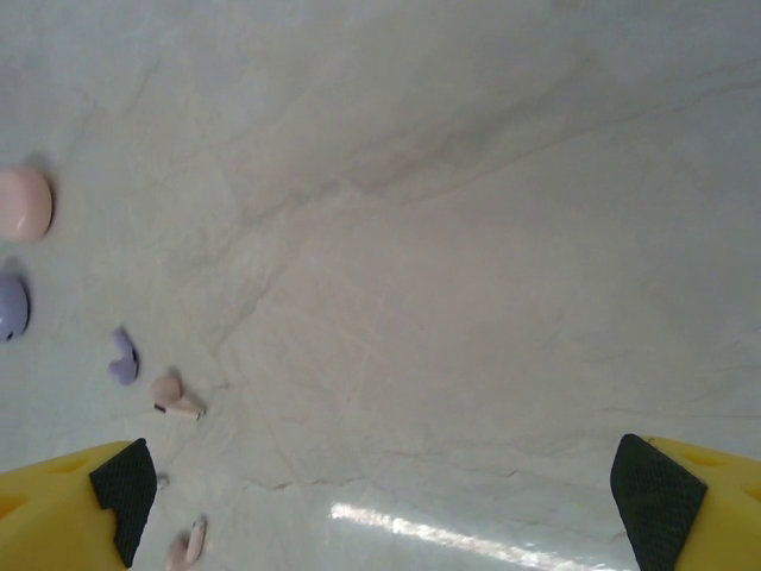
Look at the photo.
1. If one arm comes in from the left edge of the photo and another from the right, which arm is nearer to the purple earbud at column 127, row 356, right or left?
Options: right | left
left
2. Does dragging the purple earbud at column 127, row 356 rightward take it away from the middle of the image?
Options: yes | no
no
